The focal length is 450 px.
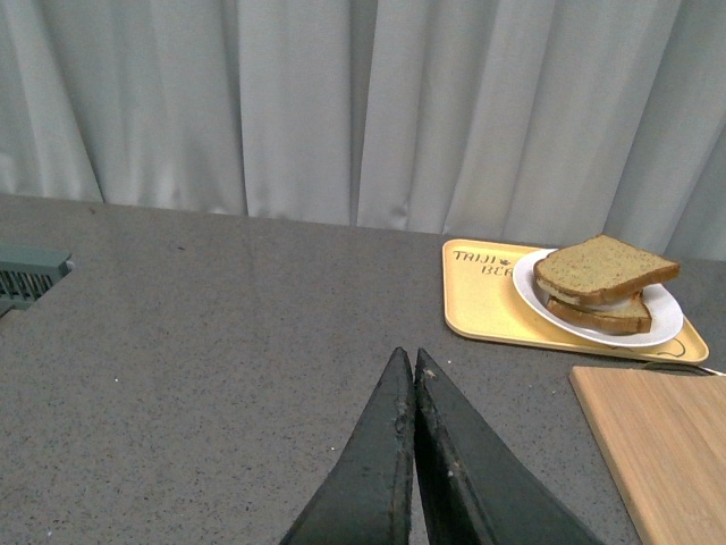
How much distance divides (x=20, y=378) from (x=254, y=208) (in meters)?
0.413

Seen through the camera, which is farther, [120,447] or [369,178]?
[369,178]

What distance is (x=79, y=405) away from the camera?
0.420 metres

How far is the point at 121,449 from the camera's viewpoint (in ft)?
1.257

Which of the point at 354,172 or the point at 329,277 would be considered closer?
the point at 329,277

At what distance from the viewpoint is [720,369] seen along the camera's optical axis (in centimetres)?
52.2

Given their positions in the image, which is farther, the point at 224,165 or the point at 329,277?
the point at 224,165

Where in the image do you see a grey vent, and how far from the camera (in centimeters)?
(25, 277), 62.5 centimeters

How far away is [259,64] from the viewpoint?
62.2 centimetres

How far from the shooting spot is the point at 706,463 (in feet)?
1.286

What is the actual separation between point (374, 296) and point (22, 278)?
49.4 cm

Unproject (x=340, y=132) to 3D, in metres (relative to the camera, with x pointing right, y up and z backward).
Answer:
(-0.032, 0.217, -0.669)

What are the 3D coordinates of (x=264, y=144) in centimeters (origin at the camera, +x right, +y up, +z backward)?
(-15.0, 20.6, -69.3)

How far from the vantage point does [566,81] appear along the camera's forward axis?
60.6cm

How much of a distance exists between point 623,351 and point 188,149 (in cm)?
66.4

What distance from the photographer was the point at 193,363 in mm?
474

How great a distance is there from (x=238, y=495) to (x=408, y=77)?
0.536 meters

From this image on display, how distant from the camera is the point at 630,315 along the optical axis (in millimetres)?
531
